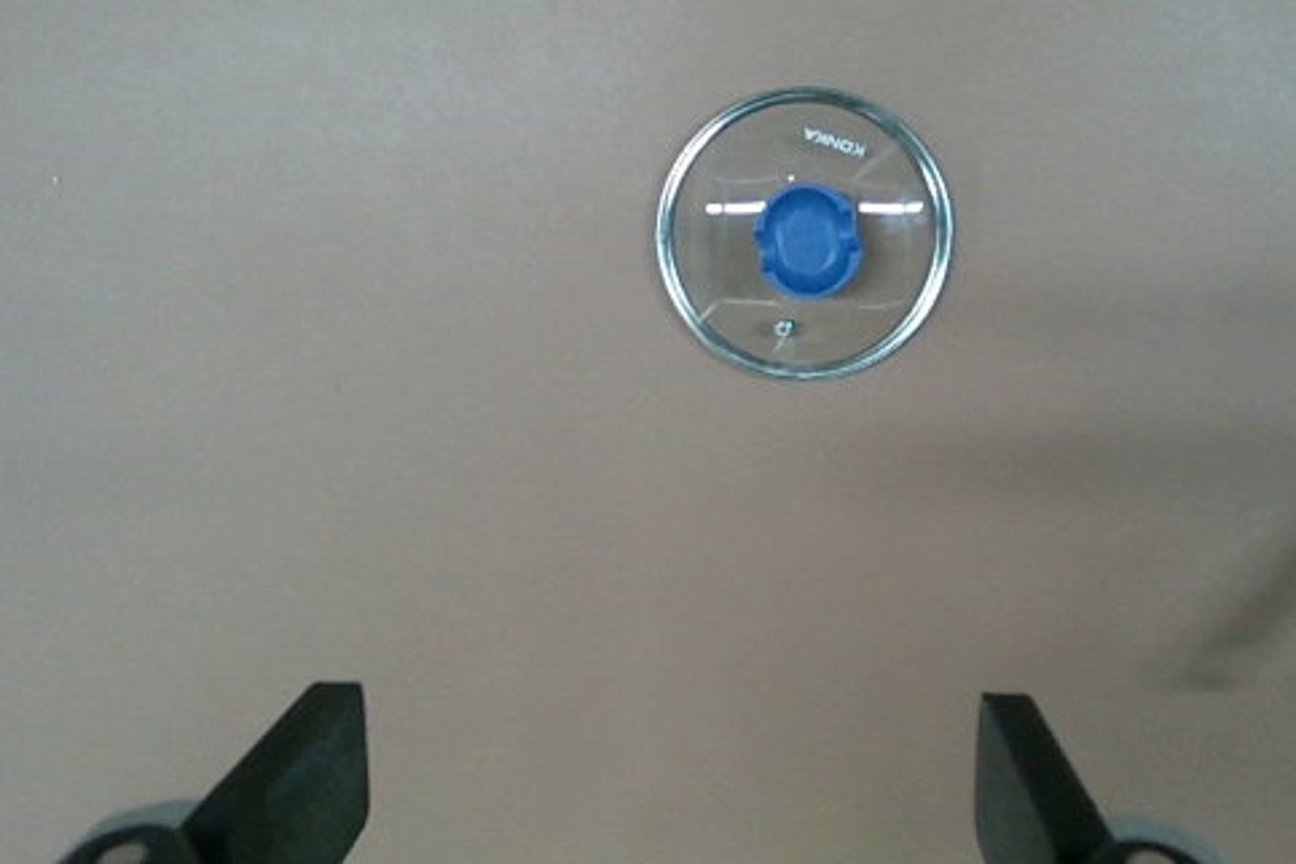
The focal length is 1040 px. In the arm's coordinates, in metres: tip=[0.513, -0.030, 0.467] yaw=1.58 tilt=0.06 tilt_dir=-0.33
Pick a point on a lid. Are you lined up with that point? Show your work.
Lid: at (806, 232)
Where the gripper would land: (737, 351)
Error right in the image ~ 0.040 m
Error up in the image ~ 0.072 m
Image right, in the arm's axes = (cos(yaw), sin(yaw)) = (cos(1.58), sin(1.58)) = (-0.009, 1.000)
Image up, in the arm's axes = (-sin(yaw), cos(yaw)) = (-1.000, -0.009)
Move = error right * image right + error up * image up = 0.040 * (-0.009, 1.000) + 0.072 * (-1.000, -0.009) = (-0.072, 0.039) m
New position = tip + move = (0.513, -0.030) + (-0.072, 0.039) = (0.441, 0.009) m
Length of the move = sqrt((-0.072)**2 + 0.039**2) = 0.082 m
Lined up (within 0.02 m)? 0.082 >= 0.02, so no
